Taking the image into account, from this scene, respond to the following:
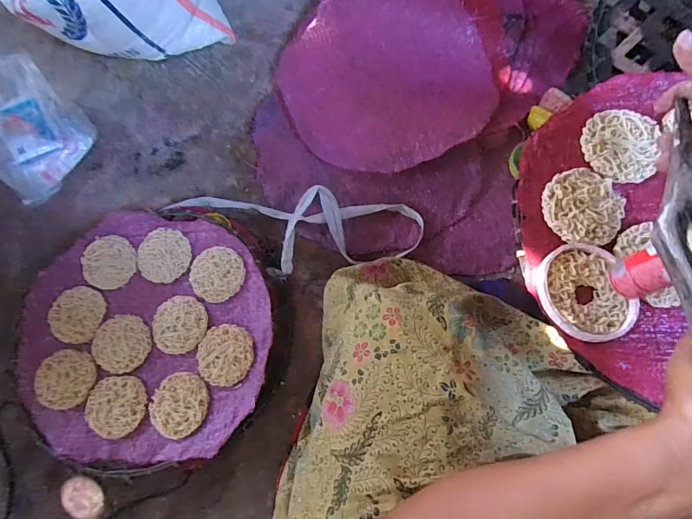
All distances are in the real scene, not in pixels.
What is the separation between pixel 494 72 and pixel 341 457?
0.616 m

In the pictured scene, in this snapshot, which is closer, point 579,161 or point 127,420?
point 579,161

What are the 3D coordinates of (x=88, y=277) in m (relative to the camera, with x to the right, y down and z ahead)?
(-0.367, 0.026, 0.583)

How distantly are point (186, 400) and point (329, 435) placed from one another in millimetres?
204

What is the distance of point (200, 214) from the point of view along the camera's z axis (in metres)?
0.606

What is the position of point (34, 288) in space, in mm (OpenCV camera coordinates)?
(-440, 40, 576)

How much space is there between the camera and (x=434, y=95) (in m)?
0.643

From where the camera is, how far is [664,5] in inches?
19.70

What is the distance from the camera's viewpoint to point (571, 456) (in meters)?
0.283

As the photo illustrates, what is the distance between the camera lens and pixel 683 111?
339 mm

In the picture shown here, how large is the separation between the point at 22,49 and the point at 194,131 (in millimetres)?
381

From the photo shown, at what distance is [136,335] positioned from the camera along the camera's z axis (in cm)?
55.9

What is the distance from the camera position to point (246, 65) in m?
0.721

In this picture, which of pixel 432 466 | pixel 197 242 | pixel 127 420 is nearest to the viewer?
pixel 432 466

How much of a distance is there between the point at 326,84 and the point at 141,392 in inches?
21.04

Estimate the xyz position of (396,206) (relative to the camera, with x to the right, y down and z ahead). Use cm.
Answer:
(7.6, -8.0, 61.2)

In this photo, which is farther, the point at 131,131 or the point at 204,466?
the point at 131,131

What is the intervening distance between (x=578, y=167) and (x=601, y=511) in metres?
0.299

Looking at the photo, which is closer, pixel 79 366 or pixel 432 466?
pixel 432 466

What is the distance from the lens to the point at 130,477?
50.7 centimetres

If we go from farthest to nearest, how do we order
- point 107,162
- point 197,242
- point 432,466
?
point 107,162 > point 197,242 > point 432,466

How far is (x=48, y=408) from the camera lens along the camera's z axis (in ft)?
1.742

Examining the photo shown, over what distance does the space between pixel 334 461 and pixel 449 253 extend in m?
0.331
